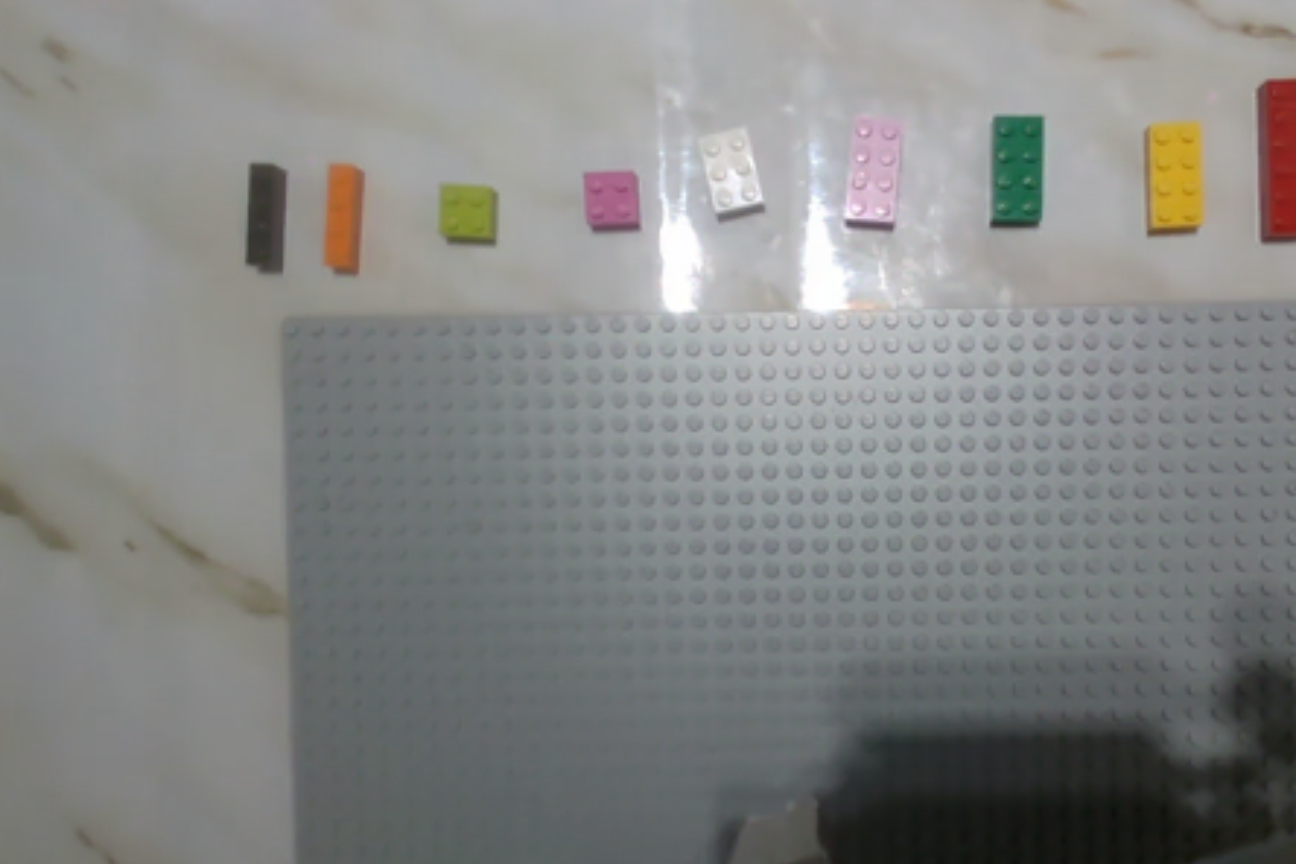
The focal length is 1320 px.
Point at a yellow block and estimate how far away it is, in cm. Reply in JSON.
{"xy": [1174, 141], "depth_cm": 41.5}
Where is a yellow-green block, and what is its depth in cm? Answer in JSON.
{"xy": [465, 202], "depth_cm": 41.7}
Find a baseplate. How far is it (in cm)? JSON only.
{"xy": [999, 576], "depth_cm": 42.2}
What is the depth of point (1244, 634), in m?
0.422
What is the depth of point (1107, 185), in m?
0.423
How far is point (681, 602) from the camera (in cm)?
42.2
